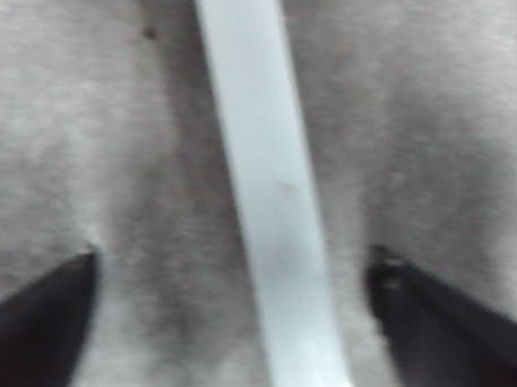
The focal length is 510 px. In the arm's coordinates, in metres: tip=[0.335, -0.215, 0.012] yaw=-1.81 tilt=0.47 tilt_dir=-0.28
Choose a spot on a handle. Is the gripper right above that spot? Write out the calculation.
Handle: at (255, 139)
Going straight down, the gripper lands at: (234, 265)
Gap right in the picture ≈ 0.004 m
Gap up in the picture ≈ 0.029 m
Picture right, in the arm's axes = (cos(yaw), sin(yaw)) = (cos(-1.81), sin(-1.81)) = (-0.237, -0.972)
Picture up, in the arm's axes = (-sin(yaw), cos(yaw)) = (0.972, -0.237)
Move = gap right * picture right + gap up * picture up = 0.004 * (-0.237, -0.972) + 0.029 * (0.972, -0.237) = (0.027, -0.011) m
Goal = tip + move = (0.335, -0.215) + (0.027, -0.011) = (0.362, -0.226) m
Length of the move = sqrt(0.027^2 + (-0.011)^2) = 0.029 m
Lined up (within 0.02 m)? 0.029 >= 0.02, so no
